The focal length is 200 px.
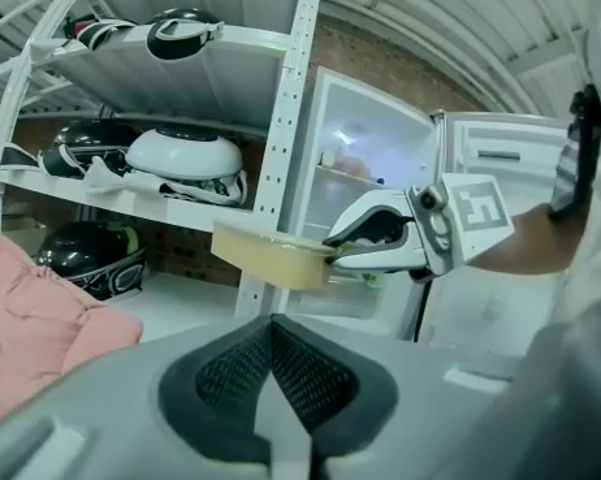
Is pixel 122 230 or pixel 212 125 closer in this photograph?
pixel 122 230

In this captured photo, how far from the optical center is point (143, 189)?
276 mm

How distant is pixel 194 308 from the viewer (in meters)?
0.694

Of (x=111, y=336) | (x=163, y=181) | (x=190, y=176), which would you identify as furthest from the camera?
(x=190, y=176)

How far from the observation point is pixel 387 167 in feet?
2.702

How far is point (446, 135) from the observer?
53.8 cm

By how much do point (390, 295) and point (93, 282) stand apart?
1071mm

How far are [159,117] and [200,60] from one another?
601mm

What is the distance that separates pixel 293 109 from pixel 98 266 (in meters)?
0.779

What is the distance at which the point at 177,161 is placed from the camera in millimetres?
380

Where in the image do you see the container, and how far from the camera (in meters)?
(268, 258), 0.187 meters

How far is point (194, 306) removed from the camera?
0.714 meters

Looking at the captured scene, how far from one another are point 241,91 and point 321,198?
600 mm

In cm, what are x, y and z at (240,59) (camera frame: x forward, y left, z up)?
(36.1, 13.9, 45.7)

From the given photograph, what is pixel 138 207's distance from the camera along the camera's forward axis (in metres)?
0.313

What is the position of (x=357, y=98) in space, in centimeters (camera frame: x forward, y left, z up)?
(52.2, -19.0, 43.7)

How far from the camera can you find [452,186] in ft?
0.586

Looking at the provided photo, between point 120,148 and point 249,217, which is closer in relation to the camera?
point 249,217
